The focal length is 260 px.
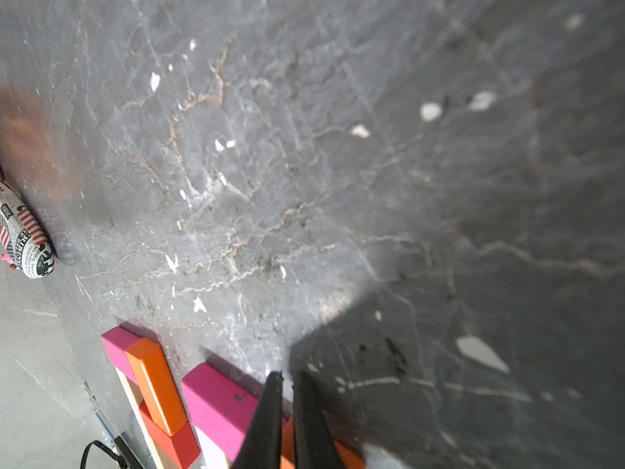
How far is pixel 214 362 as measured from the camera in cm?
13.5

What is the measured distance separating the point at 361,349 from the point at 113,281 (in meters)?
0.209

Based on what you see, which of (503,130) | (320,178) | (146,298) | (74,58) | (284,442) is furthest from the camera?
(146,298)

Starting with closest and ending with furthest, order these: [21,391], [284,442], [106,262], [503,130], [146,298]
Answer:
[503,130] < [284,442] < [146,298] < [106,262] < [21,391]

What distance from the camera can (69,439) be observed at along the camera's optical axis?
58.8 centimetres

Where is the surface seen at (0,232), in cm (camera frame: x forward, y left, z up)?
(30.6, 40.3, 0.3)

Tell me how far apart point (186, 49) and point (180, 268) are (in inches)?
3.44

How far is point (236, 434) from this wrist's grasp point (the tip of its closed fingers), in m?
0.037

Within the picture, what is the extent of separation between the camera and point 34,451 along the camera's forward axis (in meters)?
0.539

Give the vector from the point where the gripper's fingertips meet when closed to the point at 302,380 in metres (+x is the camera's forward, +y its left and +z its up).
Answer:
(-0.007, -0.004, 0.005)

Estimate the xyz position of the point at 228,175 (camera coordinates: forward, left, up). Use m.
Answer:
(0.087, 0.029, 0.019)

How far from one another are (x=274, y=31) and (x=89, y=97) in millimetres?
123

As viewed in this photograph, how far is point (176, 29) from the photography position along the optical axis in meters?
0.081

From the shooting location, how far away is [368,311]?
7.4 cm

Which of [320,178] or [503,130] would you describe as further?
[320,178]

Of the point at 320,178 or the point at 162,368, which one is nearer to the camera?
the point at 320,178

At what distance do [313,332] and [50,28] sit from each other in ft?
0.643

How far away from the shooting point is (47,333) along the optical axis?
0.545 meters

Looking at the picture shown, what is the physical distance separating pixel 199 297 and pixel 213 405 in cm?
4.6

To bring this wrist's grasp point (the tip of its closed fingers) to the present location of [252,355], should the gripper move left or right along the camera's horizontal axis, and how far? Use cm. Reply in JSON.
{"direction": "left", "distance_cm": 1.9}

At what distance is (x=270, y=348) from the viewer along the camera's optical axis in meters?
0.103

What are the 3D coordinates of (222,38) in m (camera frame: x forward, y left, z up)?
(0.073, 0.026, 0.052)

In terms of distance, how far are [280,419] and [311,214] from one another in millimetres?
54

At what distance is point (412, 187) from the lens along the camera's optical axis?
59mm

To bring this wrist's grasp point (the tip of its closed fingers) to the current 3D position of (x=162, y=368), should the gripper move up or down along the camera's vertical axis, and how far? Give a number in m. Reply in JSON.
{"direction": "down", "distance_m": 0.036}

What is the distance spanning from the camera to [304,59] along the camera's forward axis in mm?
62

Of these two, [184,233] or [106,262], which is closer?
[184,233]
